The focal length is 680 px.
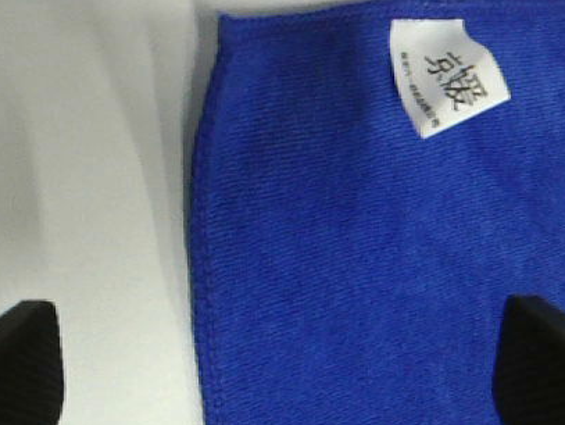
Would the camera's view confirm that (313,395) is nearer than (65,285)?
No

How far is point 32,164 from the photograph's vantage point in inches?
5.82

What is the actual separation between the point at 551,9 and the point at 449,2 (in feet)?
0.132

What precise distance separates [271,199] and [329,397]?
0.204ft

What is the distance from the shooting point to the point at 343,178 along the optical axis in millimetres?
183

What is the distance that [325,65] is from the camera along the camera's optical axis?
173mm

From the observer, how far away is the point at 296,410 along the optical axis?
193 millimetres

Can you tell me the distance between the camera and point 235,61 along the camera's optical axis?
0.529 feet

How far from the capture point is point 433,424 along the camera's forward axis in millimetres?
219

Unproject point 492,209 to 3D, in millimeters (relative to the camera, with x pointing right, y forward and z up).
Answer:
(64, 210, 1)

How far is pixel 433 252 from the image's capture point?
0.203 m

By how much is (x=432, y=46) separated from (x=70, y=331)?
118 millimetres

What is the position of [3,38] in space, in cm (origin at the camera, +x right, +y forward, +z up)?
(-5.7, 13.9, 3.6)

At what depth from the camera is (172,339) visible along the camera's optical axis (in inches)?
6.78

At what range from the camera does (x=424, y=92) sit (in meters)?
0.178

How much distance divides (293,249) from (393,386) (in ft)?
0.190

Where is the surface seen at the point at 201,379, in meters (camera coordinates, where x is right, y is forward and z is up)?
(-0.020, 0.177, -0.042)

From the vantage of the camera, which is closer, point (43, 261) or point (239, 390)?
point (43, 261)

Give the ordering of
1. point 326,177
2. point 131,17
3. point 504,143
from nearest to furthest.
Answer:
1. point 131,17
2. point 326,177
3. point 504,143

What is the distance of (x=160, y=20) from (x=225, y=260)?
6.0cm

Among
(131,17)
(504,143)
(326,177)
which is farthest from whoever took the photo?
(504,143)

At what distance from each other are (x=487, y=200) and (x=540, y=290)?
4.1 centimetres

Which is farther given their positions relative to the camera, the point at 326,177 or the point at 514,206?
the point at 514,206
